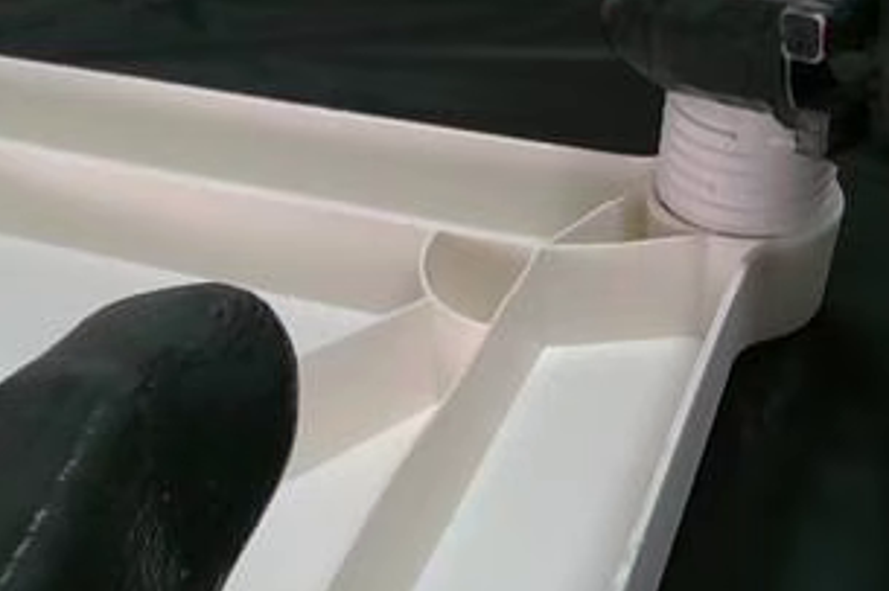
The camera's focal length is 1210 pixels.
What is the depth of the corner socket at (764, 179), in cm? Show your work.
True span ≈ 5.3 cm
Edges: (660, 153), (839, 198)
Span in pixels = √((839 - 660)² + (198 - 153)²) = 185 px
Distance from the camera = focal length × true span / span in pixels = 1210 × 5.3 / 185 = 34.7 cm
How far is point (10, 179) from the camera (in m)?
0.389
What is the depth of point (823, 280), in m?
0.355
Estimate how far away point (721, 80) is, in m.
0.297
